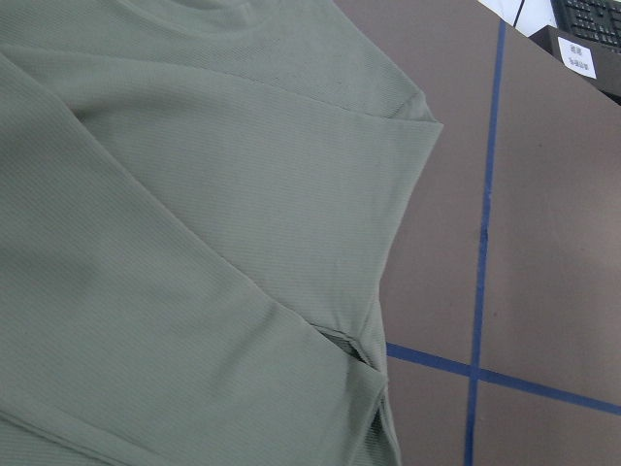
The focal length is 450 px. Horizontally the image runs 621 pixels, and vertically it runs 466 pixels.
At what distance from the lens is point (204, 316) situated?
29.3cm

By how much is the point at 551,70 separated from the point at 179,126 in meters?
0.470

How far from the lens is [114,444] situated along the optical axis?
9.99 inches

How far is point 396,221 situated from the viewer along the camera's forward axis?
389 millimetres

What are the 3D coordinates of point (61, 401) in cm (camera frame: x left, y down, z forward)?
(13.7, 9.1, 24.7)

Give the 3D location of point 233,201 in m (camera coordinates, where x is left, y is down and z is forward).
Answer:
(0.055, -0.024, 0.321)

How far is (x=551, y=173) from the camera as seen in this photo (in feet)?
1.670

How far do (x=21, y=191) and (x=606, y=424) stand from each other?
566 millimetres

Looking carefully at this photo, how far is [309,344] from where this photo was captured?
325 millimetres

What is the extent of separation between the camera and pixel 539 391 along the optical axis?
43.1 cm

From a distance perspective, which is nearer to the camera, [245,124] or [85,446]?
[85,446]

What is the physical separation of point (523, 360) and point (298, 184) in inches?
10.88

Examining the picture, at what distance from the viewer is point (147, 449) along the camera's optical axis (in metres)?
0.262

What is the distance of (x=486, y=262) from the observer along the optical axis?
431 millimetres

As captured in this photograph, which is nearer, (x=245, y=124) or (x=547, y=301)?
(x=245, y=124)

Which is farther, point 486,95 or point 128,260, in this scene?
point 486,95

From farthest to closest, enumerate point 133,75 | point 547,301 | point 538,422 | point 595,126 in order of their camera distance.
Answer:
point 595,126 → point 547,301 → point 538,422 → point 133,75

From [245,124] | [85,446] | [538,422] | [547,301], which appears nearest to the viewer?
[85,446]

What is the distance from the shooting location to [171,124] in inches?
12.21

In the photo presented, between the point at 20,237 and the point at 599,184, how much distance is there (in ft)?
1.964

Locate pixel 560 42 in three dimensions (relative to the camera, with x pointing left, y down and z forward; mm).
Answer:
(-357, -277, 643)

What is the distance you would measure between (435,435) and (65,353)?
280 mm

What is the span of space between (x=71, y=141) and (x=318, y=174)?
175 millimetres
